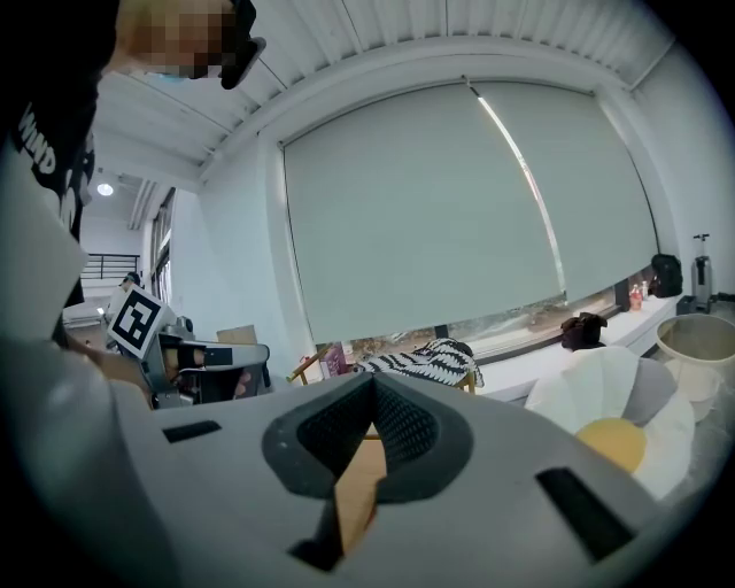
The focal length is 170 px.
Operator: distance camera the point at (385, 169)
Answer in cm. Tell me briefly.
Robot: 102.0 centimeters, roughly.
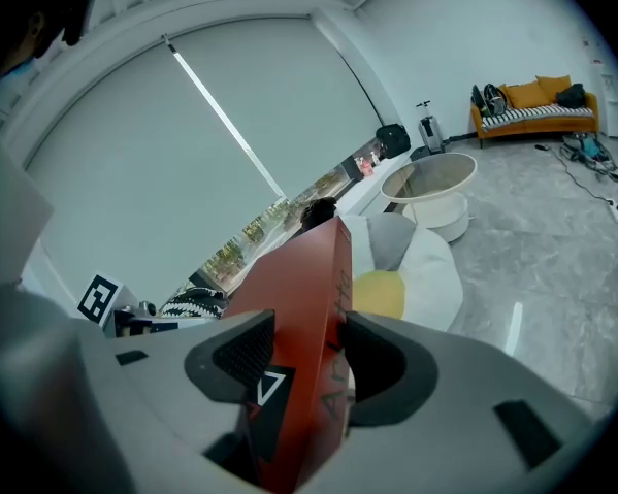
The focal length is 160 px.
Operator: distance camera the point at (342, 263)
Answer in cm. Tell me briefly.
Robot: 12.4 centimeters, roughly.
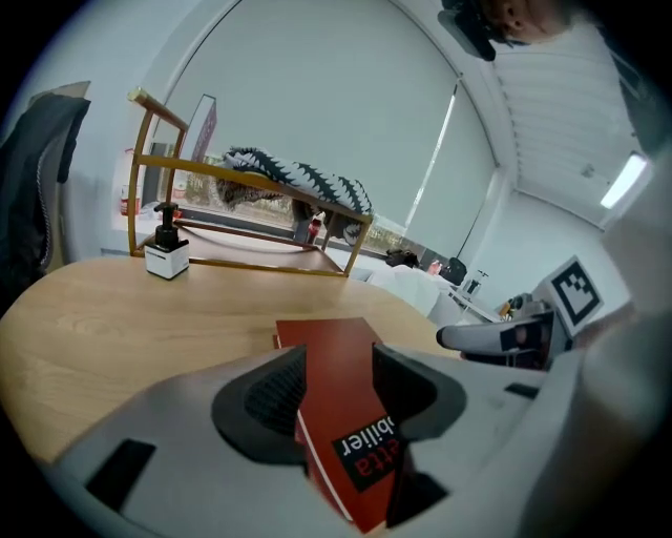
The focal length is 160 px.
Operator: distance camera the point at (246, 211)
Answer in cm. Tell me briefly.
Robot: 85.8 centimeters, roughly.
